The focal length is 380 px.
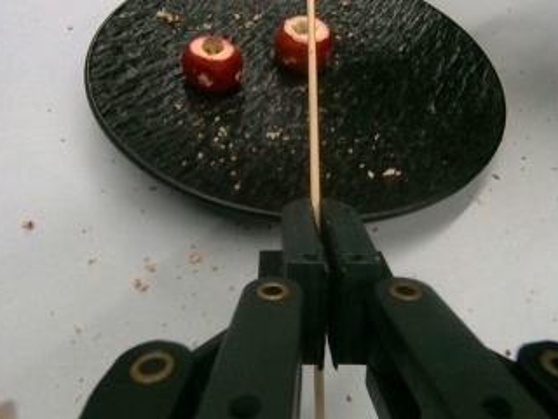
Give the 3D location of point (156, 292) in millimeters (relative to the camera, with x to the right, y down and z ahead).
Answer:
(-45, 30, 138)

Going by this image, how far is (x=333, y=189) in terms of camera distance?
0.496 feet

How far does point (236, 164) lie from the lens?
156mm

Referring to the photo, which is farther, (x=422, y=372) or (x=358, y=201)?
(x=358, y=201)

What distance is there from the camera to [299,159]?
6.52 inches

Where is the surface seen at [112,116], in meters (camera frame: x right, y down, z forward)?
(-0.070, -0.039, 0.157)

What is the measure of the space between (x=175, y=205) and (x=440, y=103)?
141mm

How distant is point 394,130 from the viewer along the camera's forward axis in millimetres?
183

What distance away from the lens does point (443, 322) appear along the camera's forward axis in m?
0.061

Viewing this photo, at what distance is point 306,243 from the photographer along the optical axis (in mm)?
84

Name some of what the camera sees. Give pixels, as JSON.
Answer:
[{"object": "thin wooden skewer", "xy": [311, 114]}]

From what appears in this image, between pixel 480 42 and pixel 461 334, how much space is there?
0.265 m

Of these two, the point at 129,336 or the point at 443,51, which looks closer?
the point at 129,336

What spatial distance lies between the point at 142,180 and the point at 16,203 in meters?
0.051

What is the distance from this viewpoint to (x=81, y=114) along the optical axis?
187 millimetres

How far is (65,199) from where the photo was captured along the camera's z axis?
15.7 centimetres

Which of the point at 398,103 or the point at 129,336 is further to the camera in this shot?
the point at 398,103

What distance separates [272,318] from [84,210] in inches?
4.81
